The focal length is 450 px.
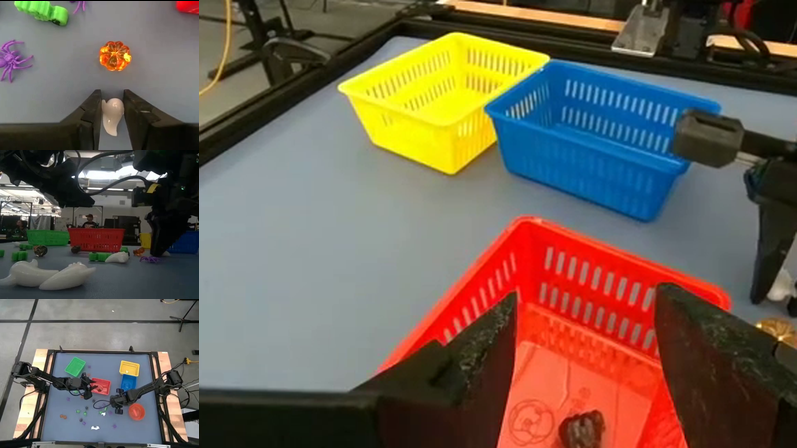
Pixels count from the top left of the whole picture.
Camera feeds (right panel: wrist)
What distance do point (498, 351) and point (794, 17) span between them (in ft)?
2.868

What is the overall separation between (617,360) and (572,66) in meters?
0.262

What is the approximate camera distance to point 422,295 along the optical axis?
27.5 cm

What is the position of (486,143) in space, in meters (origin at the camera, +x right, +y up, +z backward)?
(-0.009, 0.069, -0.380)

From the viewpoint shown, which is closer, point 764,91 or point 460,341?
point 460,341

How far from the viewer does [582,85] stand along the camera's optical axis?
387mm

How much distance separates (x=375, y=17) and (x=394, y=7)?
0.729ft

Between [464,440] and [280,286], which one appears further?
[280,286]

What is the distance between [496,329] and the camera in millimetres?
81

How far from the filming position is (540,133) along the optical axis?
309 millimetres

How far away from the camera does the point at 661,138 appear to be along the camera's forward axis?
1.199 ft

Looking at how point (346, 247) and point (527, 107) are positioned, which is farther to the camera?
point (527, 107)

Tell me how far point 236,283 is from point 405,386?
270 mm

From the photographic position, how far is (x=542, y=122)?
40.0cm

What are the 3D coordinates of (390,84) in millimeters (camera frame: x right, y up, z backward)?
(-94, 123, -399)

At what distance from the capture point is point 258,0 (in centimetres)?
308.0

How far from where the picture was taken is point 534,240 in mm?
239

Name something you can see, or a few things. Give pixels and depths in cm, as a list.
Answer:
- dark trinket [581, 435]: 20.3 cm
- red square plastic basket [614, 271]: 22.0 cm
